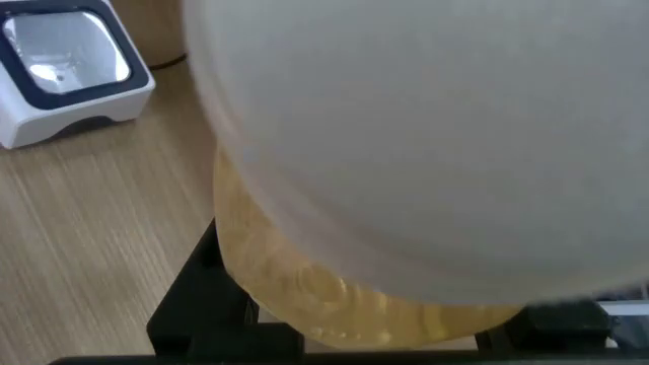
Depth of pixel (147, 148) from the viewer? 34.4 cm
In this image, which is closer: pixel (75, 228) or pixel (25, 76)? pixel (25, 76)
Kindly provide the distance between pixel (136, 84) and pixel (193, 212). 13.9 cm
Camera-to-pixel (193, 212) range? 35.9 cm
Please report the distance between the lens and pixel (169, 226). 33.6 cm
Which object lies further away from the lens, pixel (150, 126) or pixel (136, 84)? pixel (150, 126)
